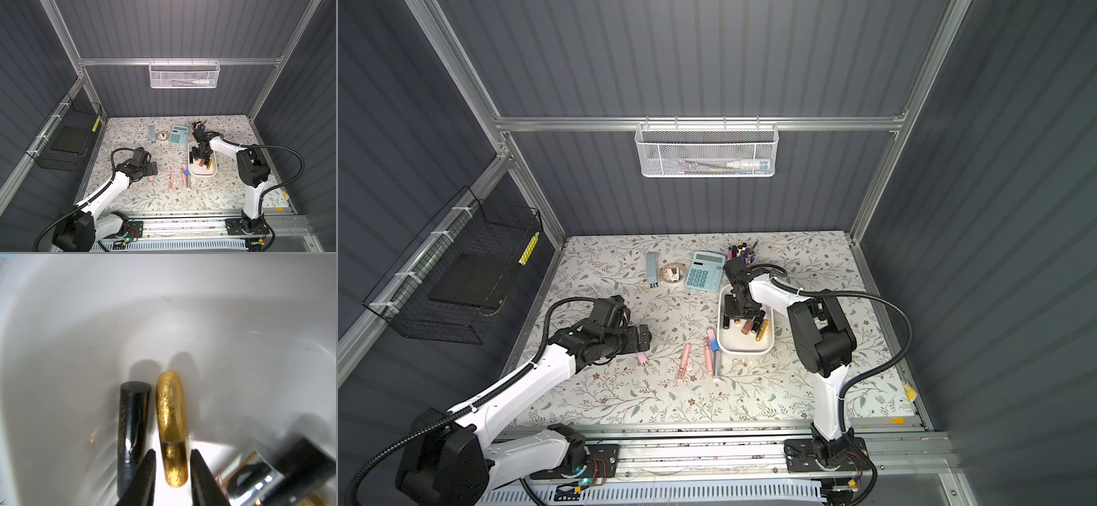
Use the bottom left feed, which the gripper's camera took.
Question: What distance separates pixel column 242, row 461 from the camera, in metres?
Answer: Around 0.093 metres.

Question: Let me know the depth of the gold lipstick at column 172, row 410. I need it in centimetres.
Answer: I'd say 8.6 centimetres.

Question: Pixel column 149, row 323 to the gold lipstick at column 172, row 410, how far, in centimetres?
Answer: 5.0 centimetres

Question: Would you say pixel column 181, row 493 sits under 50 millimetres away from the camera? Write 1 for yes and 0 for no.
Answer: 0

